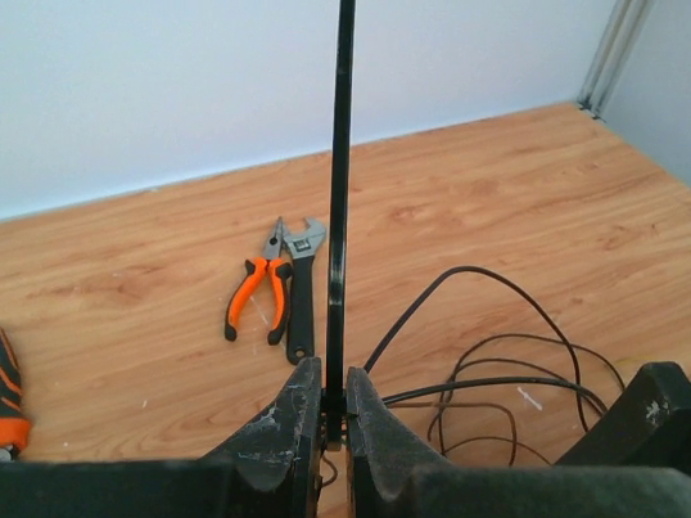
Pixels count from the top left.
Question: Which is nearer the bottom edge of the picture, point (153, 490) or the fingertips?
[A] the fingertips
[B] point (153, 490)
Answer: [B] point (153, 490)

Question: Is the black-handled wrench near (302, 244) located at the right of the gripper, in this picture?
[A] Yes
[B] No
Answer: [B] No

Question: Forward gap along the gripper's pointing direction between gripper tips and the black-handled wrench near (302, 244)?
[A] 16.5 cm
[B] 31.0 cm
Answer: [B] 31.0 cm

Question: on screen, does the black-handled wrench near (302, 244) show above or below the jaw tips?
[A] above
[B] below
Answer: [A] above

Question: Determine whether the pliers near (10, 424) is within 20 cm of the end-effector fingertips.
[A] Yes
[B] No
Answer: [B] No

